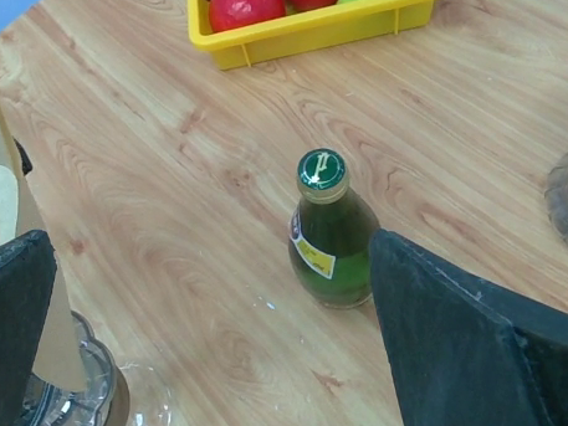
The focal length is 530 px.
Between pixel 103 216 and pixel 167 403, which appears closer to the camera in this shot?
pixel 167 403

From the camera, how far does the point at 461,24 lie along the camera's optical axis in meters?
0.540

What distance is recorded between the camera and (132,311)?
0.467 meters

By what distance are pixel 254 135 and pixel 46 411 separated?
33.1 centimetres

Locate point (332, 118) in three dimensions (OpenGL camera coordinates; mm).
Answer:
(45, 91, -517)

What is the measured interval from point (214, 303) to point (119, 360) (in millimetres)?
95

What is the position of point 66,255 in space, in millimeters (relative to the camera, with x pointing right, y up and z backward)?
(-212, -42, -499)

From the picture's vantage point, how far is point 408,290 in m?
0.125

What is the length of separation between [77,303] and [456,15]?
463 mm

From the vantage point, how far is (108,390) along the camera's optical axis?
0.293 m

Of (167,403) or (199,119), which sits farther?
(199,119)

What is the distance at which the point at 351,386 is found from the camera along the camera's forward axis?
1.377 feet

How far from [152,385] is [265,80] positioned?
0.314m

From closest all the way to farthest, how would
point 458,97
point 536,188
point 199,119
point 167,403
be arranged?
point 167,403, point 536,188, point 458,97, point 199,119

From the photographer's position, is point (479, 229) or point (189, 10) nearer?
point (479, 229)

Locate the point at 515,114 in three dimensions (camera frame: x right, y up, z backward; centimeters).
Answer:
(20.0, 8.7, -49.1)

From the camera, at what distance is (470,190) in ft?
1.539

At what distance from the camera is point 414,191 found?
18.73 inches

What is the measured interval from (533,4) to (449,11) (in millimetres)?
76

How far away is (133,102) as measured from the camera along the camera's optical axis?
1.850 feet

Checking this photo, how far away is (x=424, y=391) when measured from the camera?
0.117 m

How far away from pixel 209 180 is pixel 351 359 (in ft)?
0.675

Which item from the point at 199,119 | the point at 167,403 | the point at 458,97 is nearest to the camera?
the point at 167,403
